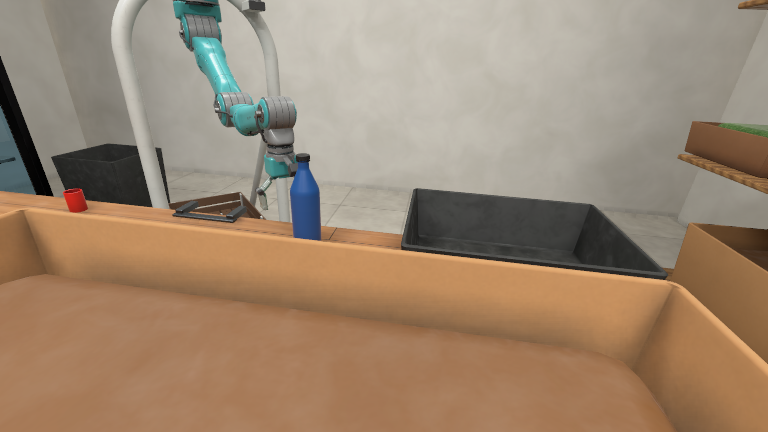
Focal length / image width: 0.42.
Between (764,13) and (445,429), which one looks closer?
(445,429)

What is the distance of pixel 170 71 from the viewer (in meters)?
3.333

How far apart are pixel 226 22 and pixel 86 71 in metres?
1.678

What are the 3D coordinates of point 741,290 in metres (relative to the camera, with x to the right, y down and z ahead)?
(1.294, 0.270, 1.234)

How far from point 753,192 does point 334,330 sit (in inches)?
130.84

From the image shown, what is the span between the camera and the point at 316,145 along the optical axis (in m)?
3.405

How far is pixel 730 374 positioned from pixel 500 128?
3050 millimetres

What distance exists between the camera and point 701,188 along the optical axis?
9.248 feet

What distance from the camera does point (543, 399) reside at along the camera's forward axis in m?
0.265

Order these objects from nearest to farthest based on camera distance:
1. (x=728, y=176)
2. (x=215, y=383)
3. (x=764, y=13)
(x=215, y=383) → (x=728, y=176) → (x=764, y=13)

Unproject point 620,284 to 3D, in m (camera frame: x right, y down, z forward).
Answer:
(0.242, 0.070, 0.348)

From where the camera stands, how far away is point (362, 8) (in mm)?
2861

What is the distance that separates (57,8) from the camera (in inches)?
128.21

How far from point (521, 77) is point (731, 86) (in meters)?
1.593

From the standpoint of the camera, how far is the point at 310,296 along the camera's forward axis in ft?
1.348

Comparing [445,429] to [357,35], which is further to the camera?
[357,35]

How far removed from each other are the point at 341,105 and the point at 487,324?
3097 millimetres

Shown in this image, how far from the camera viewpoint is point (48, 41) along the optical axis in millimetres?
3250

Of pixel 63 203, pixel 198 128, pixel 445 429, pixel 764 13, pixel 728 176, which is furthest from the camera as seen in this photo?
pixel 198 128

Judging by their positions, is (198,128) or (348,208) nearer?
(348,208)

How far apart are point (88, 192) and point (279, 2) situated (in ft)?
6.903

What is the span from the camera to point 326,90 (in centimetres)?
317.6

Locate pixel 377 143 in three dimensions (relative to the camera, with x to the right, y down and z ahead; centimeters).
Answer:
(-6.3, -70.3, 330.2)
